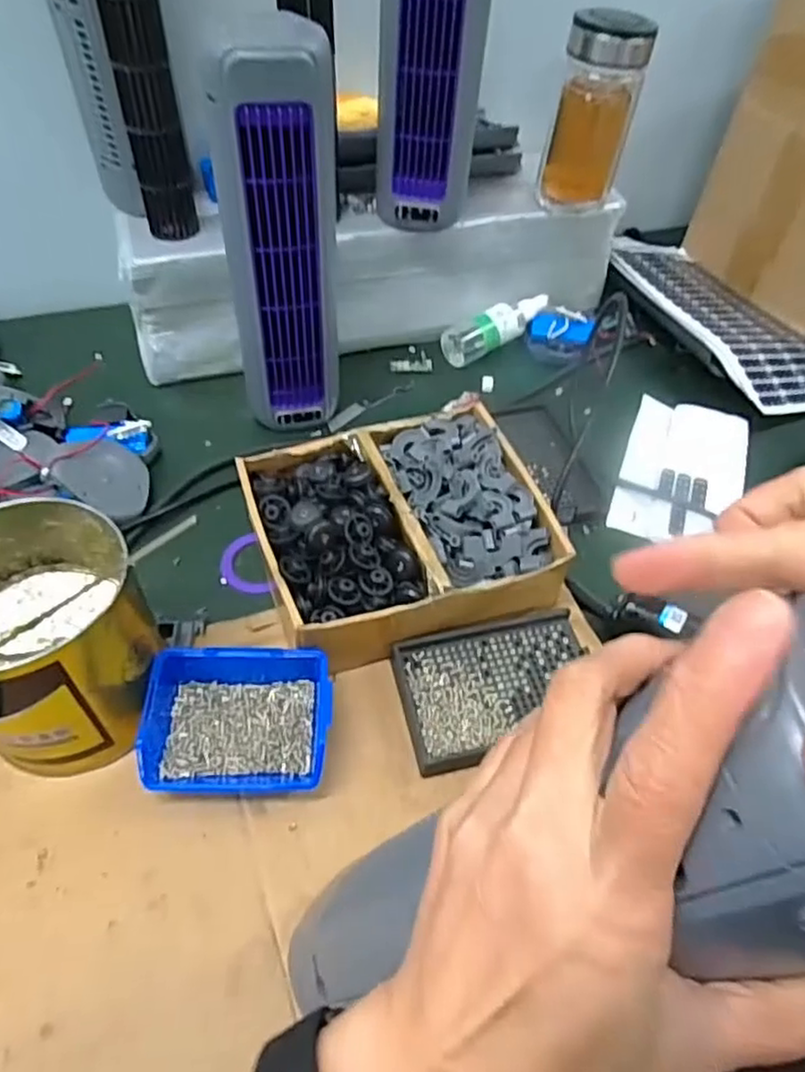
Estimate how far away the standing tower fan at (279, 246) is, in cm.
52.2
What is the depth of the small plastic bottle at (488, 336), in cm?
70.7
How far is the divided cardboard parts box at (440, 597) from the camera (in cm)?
50.4
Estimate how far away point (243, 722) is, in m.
0.402
